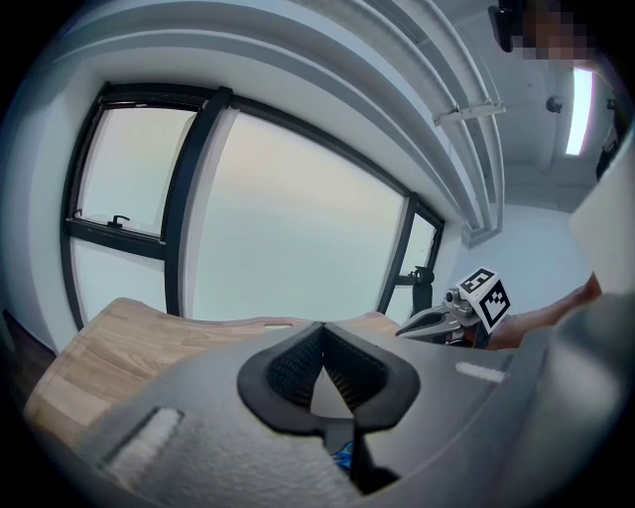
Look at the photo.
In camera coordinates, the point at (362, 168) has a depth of 103 centimeters.
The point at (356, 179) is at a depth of 104 centimeters.
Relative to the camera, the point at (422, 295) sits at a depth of 109 centimeters.
